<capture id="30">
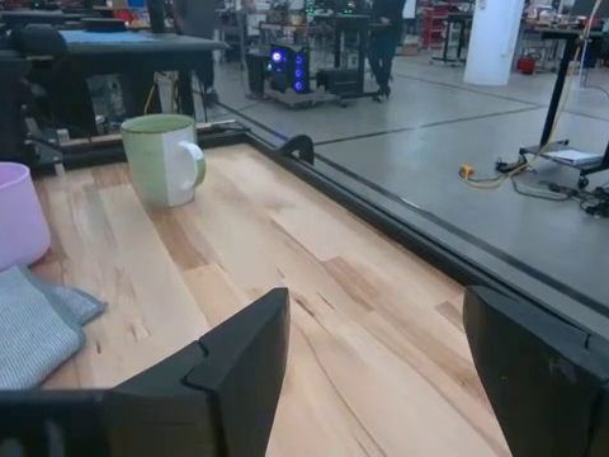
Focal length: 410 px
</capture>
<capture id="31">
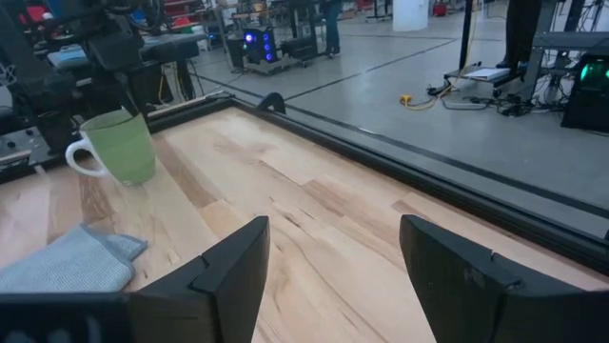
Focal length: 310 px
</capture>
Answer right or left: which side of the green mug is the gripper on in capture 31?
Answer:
Right.
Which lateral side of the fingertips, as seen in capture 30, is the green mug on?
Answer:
Left.
